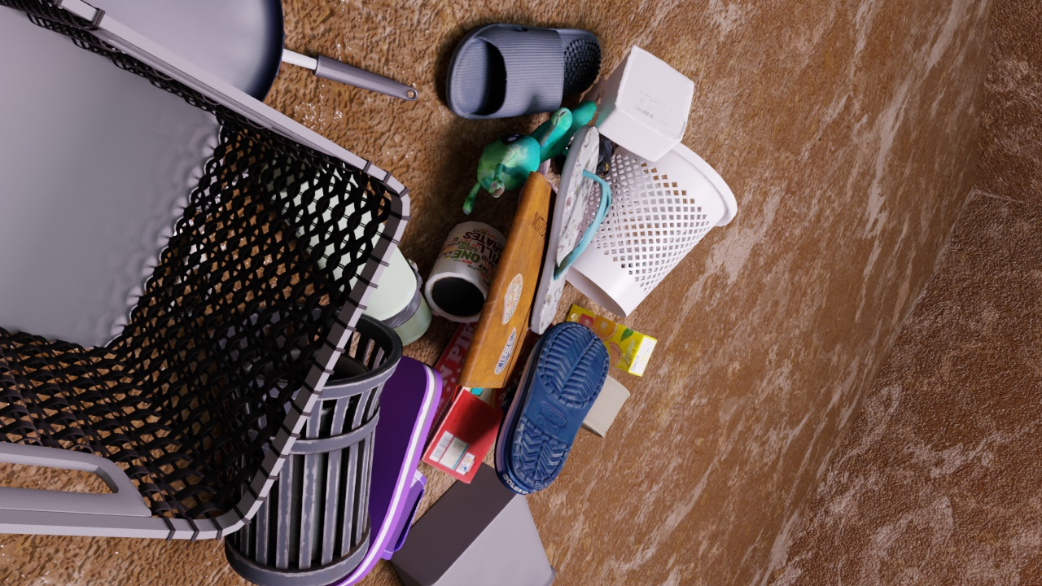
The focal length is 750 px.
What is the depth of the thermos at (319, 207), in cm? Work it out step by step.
Edge pixels: (290, 160), (413, 342)
True size across the line of sight ≈ 21.6 cm
Size in pixels = √((413 - 290)² + (342 - 160)²) = 220 px
Depth = focal length · true size / size in pixels = 750 · 21.6 / 220 = 73.6 cm
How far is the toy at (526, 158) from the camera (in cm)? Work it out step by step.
Edge pixels: (463, 211), (595, 103)
True size across the line of sight ≈ 19.1 cm
Size in pixels = √((595 - 463)² + (211 - 103)²) = 171 px
Depth = focal length · true size / size in pixels = 750 · 19.1 / 171 = 83.8 cm
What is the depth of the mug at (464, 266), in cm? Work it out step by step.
Edge pixels: (484, 223), (446, 319)
True size across the line of sight ≈ 11.7 cm
Size in pixels = √((484 - 446)² + (319 - 223)²) = 103 px
Depth = focal length · true size / size in pixels = 750 · 11.7 / 103 = 85.2 cm
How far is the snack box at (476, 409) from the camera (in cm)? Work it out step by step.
Edge pixels: (470, 325), (445, 473)
True size across the line of sight ≈ 18.9 cm
Size in pixels = √((470 - 445)² + (473 - 325)²) = 150 px
Depth = focal length · true size / size in pixels = 750 · 18.9 / 150 = 94.5 cm
